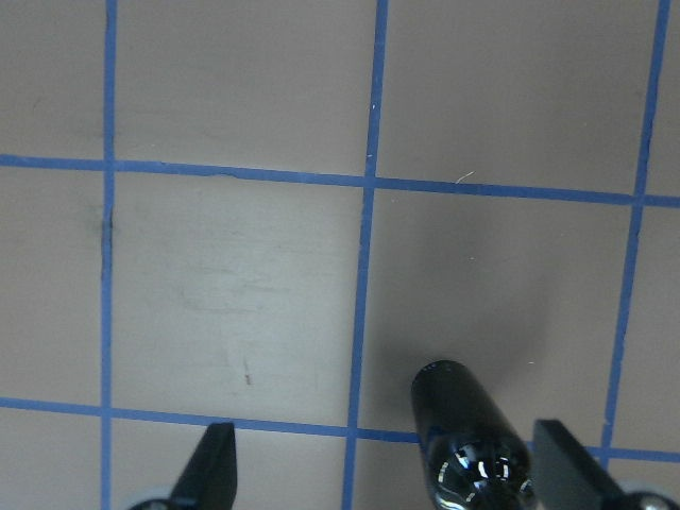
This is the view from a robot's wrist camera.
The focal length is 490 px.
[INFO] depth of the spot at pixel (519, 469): 30.6 centimetres.
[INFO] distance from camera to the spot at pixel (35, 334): 47.3 centimetres.
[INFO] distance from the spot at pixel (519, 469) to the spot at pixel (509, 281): 18.7 centimetres.
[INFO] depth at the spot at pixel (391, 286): 45.6 centimetres.
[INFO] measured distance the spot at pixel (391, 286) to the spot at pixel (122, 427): 29.7 centimetres.
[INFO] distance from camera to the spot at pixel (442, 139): 44.1 centimetres.
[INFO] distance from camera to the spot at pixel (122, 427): 48.0 centimetres.
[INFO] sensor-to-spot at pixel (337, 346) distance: 46.4 centimetres.
